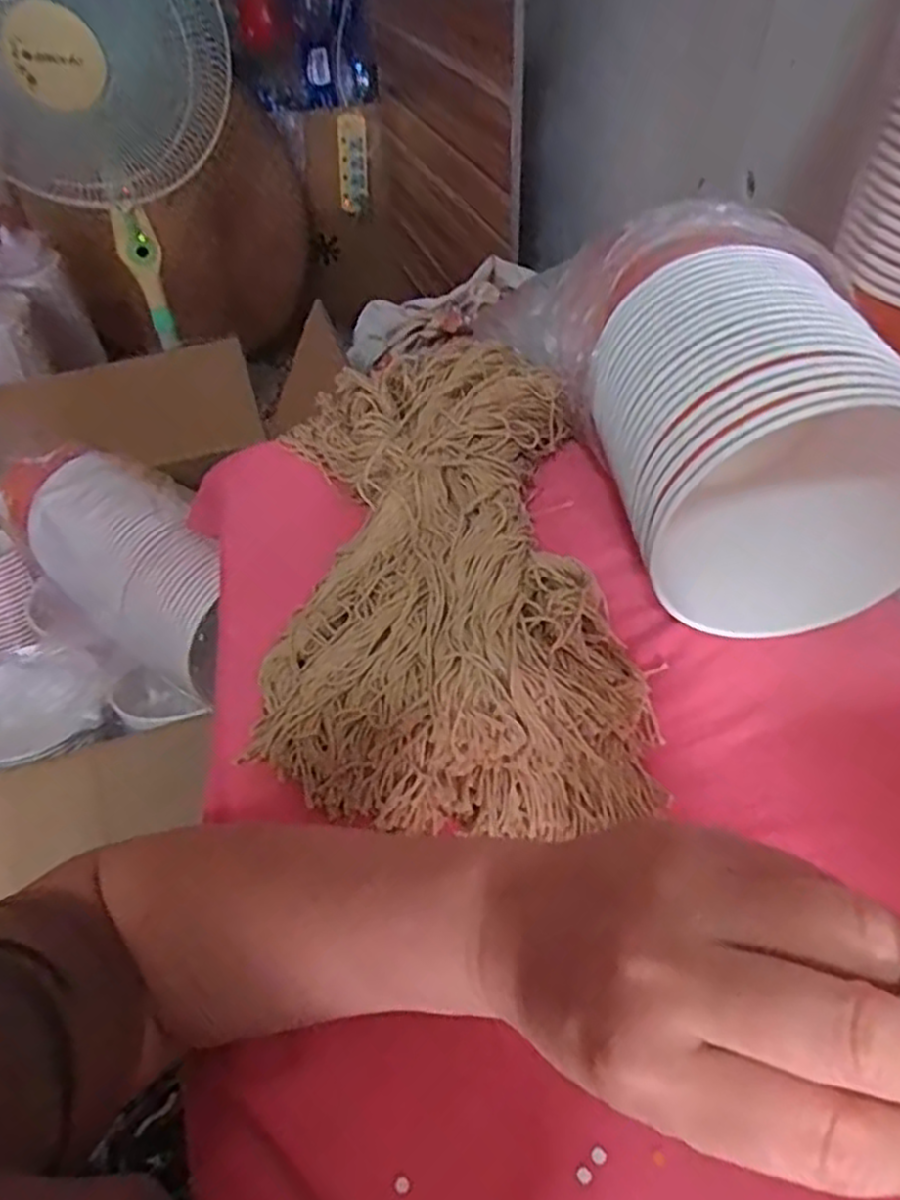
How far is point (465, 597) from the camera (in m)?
0.44
